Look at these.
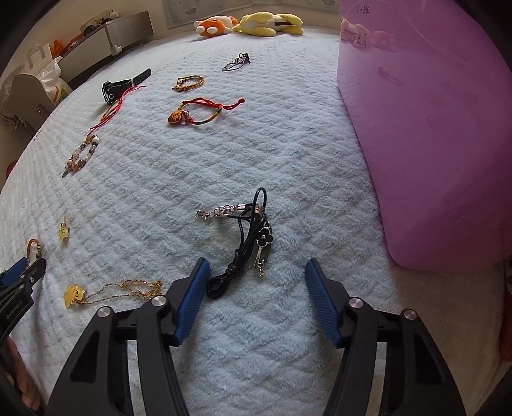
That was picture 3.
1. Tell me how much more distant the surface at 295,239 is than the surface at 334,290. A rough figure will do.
Something like 36 millimeters.
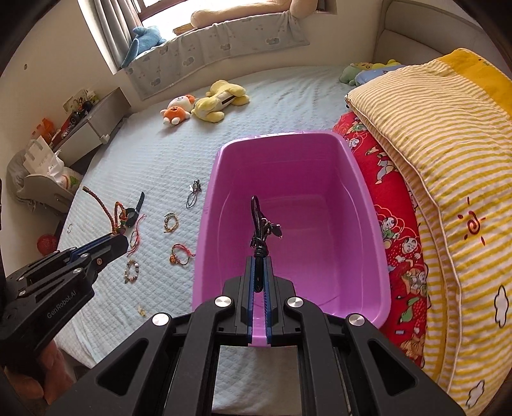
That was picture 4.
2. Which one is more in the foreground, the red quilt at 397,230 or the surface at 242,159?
The red quilt at 397,230 is closest.
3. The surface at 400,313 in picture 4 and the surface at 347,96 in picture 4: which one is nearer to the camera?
The surface at 400,313 in picture 4, by the look of it.
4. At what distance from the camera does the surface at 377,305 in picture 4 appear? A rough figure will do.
Looks like 193 millimeters.
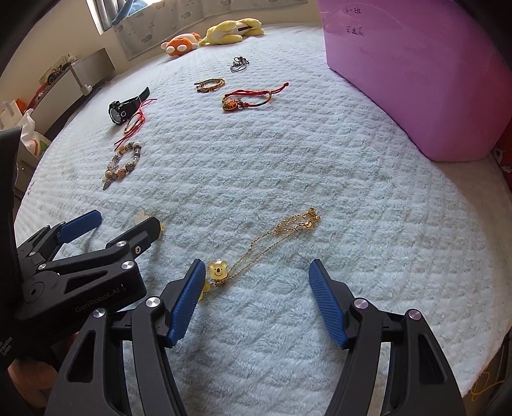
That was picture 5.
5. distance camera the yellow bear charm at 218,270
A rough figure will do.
It's roughly 120 millimeters from the lens.
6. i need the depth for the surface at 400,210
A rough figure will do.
That's 121 millimeters.
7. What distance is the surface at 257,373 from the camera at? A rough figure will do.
86 millimeters.
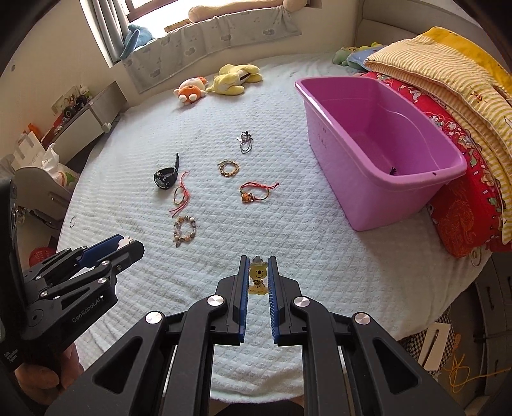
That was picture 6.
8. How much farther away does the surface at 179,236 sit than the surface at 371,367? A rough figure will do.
It's 382 millimeters farther away.
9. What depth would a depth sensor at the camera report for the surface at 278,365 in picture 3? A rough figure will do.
Close to 84 millimeters.
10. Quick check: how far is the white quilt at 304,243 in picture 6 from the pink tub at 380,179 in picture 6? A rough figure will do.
The distance is about 201 millimeters.
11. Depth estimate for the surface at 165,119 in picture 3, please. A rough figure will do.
Maybe 193 millimeters.
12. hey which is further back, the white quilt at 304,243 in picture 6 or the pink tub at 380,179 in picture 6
Probably the white quilt.
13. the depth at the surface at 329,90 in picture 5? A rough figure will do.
Roughly 220 millimeters from the viewpoint.
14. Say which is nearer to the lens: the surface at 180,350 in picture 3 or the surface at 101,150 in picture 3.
It's the surface at 180,350 in picture 3.
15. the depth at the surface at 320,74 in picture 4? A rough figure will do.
The depth is 845 millimeters.
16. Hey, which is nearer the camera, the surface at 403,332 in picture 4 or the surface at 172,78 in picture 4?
That would be the surface at 403,332 in picture 4.
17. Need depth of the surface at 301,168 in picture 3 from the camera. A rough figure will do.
Roughly 146 millimeters.
